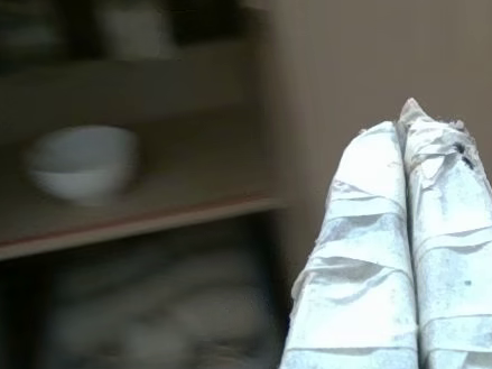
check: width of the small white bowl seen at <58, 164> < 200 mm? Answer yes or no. Yes.
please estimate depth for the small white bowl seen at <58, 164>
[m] 0.862
